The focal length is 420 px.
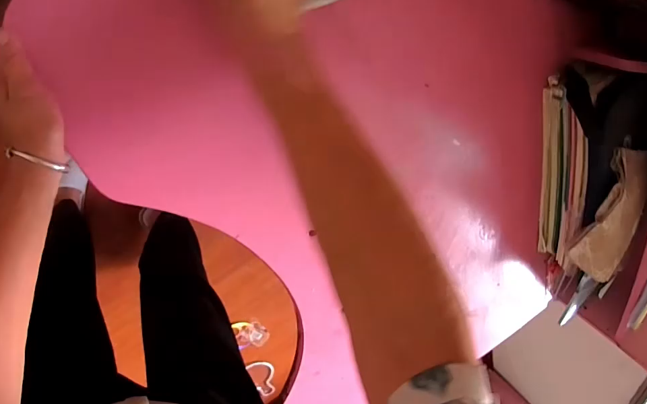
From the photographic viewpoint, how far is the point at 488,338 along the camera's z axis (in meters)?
0.67

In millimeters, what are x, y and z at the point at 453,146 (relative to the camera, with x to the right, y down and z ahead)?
(147, -65, 450)

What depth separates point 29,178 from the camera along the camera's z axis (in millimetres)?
236

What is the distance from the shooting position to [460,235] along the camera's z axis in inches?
20.60

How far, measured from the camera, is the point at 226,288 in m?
1.29

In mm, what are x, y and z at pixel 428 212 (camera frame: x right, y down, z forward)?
(123, 11, 478)

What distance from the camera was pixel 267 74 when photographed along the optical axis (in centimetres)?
27.1

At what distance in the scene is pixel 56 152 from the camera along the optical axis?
0.26 metres

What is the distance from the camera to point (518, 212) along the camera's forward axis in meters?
0.56

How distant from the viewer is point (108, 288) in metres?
1.00

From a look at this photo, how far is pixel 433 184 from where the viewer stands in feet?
1.52
